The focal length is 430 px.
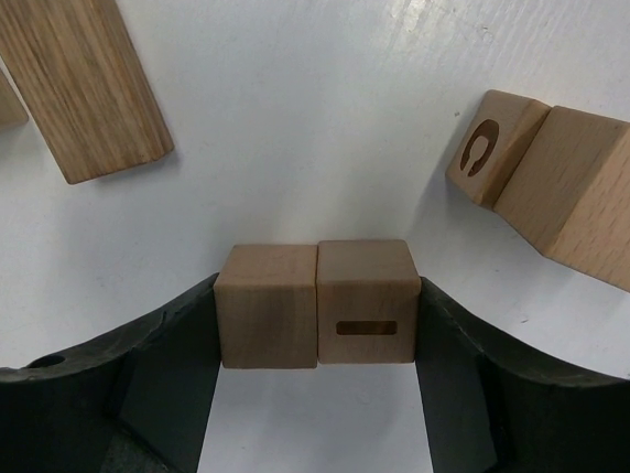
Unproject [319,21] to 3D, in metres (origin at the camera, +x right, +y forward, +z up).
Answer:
(0.001, 0.124, 0.062)

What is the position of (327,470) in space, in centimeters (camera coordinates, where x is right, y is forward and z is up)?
(0.6, 19.7, -10.6)

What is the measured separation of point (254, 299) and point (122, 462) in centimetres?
5.6

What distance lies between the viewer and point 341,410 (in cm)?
18.2

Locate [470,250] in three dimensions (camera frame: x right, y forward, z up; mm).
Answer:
(55, 151, -5)

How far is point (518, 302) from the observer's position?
0.160m

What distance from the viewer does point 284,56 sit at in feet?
0.419

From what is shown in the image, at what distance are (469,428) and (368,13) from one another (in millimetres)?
109

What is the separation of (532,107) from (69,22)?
11.9cm

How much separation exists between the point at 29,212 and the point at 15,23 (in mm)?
62

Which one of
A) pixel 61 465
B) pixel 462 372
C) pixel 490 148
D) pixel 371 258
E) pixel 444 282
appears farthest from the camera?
pixel 444 282

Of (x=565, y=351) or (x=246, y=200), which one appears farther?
(x=565, y=351)

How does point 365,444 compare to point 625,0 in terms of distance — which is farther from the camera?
point 365,444

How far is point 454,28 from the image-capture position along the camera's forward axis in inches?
4.85

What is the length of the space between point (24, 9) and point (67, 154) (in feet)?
0.123

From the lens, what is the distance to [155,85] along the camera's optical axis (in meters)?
0.132

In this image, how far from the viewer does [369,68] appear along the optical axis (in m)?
0.128

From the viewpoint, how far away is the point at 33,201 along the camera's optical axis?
148 mm

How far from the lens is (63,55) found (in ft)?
0.380

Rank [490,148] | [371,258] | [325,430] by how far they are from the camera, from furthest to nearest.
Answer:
[325,430] → [371,258] → [490,148]

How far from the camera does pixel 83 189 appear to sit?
5.74 inches

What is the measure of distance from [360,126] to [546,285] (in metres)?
0.091

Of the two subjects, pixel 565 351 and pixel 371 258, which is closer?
pixel 371 258
